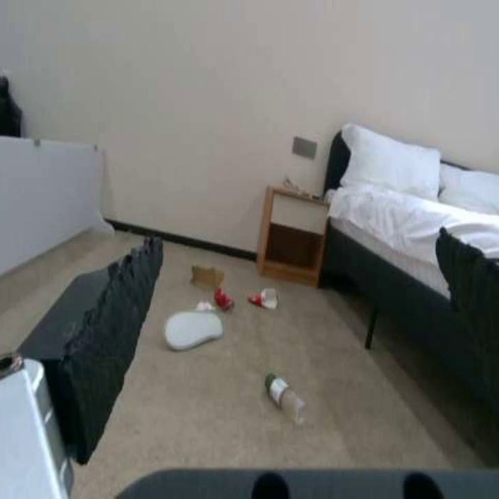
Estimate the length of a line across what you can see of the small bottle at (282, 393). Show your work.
Actual size ≈ 16.2 cm
Edge pixels: (266, 376), (303, 417)
Size in the image = √((303 − 266)² + (417 − 376)²) = 55 px
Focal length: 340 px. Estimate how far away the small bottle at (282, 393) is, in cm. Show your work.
Depth = focal length × actual size / size in the image = 340 × 16.2 / 55 = 100.1 cm
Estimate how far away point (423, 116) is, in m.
2.631
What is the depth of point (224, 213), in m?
2.525
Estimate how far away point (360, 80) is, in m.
2.515
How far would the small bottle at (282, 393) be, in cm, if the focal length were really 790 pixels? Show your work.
Depth = focal length × actual size / size in the image = 790 × 16.2 / 55 = 232.7 cm
